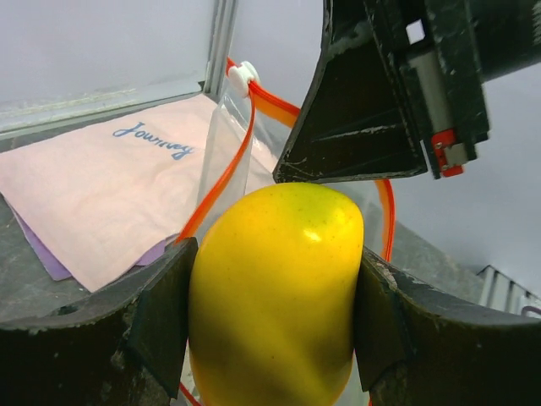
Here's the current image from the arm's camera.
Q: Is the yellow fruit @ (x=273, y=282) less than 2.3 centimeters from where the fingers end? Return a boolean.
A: False
